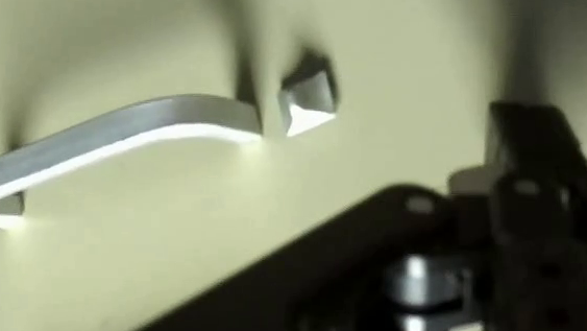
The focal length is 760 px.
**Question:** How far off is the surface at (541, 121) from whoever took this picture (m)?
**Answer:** 0.151 meters

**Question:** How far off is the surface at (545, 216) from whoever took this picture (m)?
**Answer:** 0.115 meters

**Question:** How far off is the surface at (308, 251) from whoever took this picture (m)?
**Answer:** 0.111 meters

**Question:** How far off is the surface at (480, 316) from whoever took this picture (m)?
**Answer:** 0.126 meters

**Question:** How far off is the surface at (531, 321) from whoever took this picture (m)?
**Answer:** 0.088 meters

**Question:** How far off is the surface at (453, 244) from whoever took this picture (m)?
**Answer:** 0.120 meters

